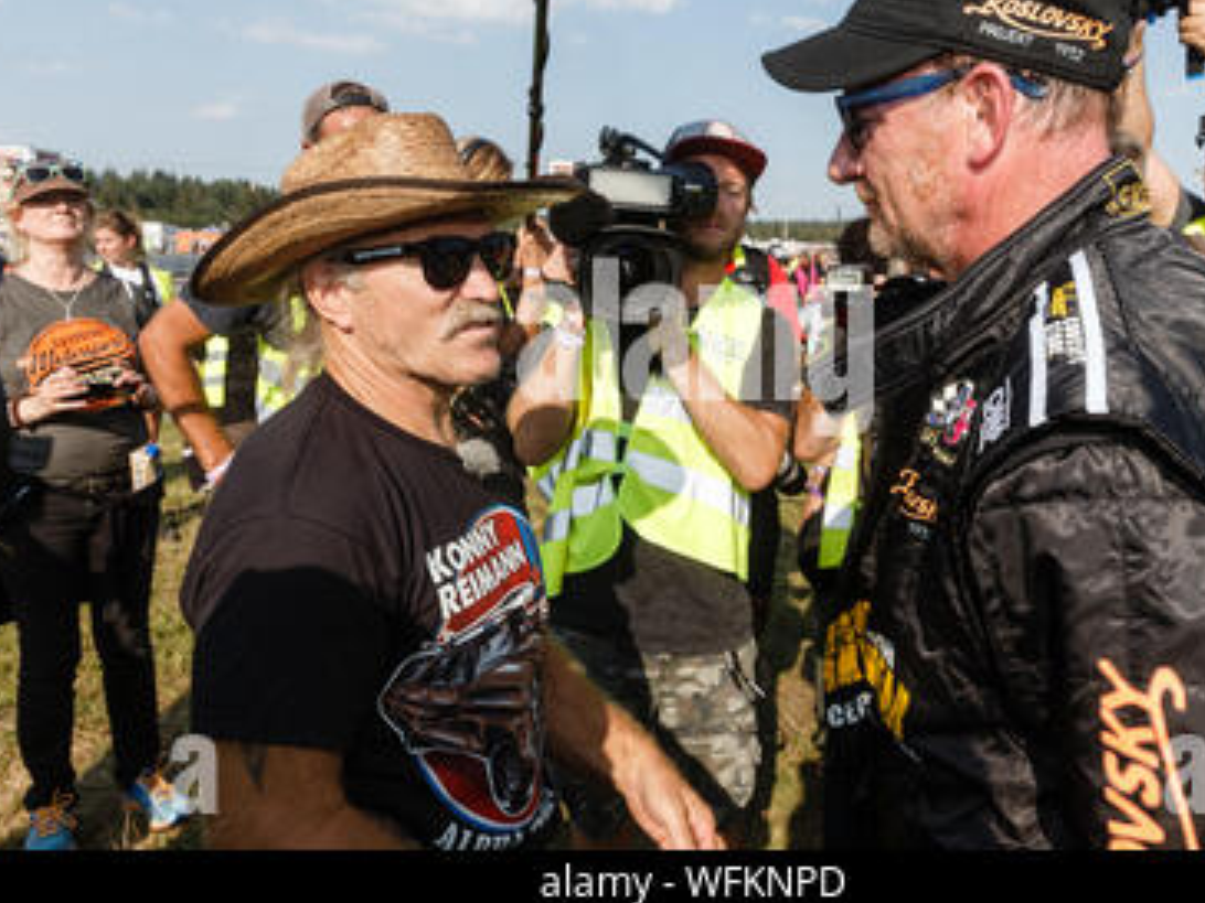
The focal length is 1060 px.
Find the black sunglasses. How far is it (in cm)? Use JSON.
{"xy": [445, 256], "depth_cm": 100.5}
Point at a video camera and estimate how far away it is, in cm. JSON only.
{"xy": [630, 223], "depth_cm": 124.3}
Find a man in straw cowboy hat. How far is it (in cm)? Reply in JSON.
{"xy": [388, 540], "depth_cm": 87.3}
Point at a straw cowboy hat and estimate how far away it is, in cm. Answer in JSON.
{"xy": [359, 203], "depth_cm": 94.1}
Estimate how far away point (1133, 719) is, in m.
0.634
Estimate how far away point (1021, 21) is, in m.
0.822
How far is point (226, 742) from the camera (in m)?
0.747
